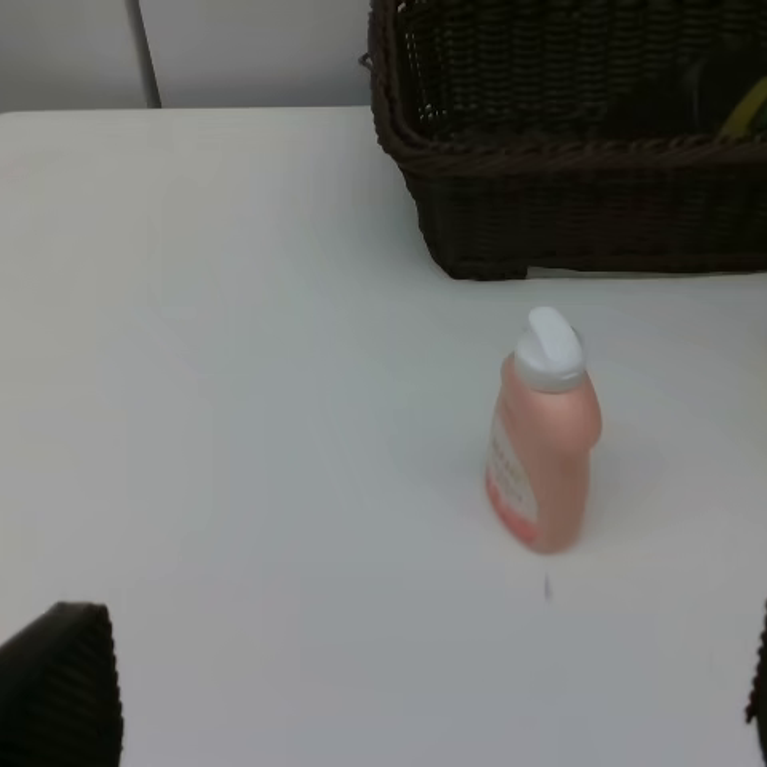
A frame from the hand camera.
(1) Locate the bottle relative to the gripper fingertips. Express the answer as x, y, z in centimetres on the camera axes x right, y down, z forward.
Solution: (4.7, -1.4, 24.4)
